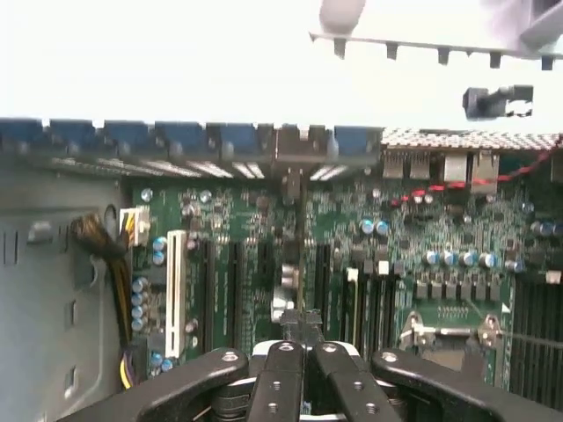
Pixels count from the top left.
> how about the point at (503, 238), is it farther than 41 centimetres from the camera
nope
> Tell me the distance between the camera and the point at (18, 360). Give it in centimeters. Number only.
15.2
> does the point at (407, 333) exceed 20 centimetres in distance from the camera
yep
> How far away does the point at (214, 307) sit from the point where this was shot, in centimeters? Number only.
24.7
